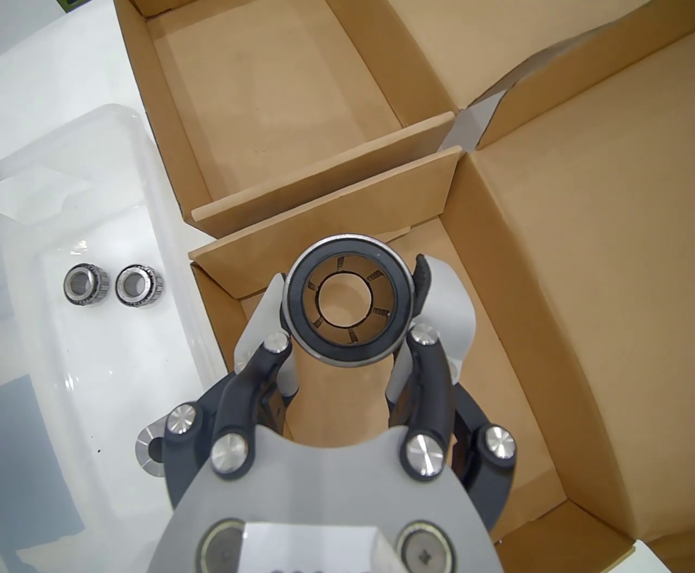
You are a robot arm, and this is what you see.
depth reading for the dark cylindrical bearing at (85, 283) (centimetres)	23.0
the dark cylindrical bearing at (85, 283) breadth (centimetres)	4.0
